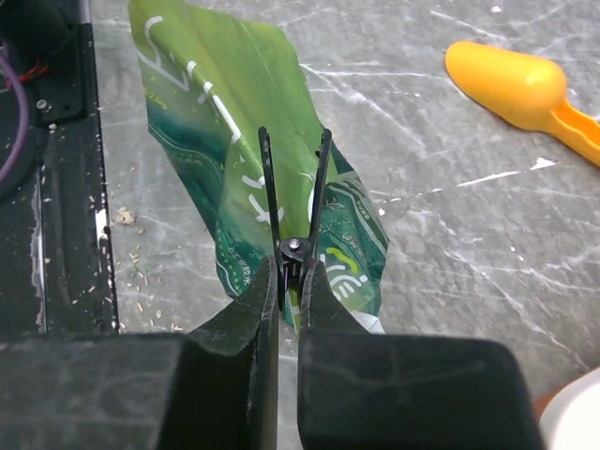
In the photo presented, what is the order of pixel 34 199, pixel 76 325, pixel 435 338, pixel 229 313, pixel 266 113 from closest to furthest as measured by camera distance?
1. pixel 435 338
2. pixel 229 313
3. pixel 266 113
4. pixel 76 325
5. pixel 34 199

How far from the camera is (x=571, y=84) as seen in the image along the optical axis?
36.5 centimetres

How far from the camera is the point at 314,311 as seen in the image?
91mm

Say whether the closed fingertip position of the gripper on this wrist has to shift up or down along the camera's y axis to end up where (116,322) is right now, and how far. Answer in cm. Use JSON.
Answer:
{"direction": "down", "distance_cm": 7.1}

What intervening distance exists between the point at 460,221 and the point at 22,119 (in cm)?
44.2

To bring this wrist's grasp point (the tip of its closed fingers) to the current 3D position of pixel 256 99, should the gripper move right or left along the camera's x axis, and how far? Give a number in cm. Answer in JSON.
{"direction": "left", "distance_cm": 2.2}

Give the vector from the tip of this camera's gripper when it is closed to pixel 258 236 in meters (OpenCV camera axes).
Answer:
(-0.021, -0.011, 0.051)

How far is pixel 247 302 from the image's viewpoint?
9.8 cm

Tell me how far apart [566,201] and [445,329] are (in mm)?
166

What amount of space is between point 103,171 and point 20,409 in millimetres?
385

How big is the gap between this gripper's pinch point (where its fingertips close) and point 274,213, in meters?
0.025

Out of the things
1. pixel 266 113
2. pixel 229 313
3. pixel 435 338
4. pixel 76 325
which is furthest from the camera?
pixel 76 325

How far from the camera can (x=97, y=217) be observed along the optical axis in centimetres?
35.2

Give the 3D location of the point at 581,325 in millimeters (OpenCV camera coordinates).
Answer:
(235, 88, 312)

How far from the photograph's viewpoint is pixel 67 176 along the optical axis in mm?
362

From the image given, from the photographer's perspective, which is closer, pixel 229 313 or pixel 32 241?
pixel 229 313

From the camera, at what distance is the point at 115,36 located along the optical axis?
1.317 ft

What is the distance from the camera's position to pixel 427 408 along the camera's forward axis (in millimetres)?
30

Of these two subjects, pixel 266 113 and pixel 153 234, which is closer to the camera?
pixel 266 113

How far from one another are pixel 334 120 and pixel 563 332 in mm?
279

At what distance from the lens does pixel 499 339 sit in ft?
1.024

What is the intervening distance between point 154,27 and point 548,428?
0.291 meters

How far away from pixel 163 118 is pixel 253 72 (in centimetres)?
5.9

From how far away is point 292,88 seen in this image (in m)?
0.231

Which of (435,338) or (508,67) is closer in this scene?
(435,338)

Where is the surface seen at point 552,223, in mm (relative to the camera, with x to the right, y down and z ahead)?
(224, 1, 333)

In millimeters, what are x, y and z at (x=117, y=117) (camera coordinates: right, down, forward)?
(-195, -109, 377)
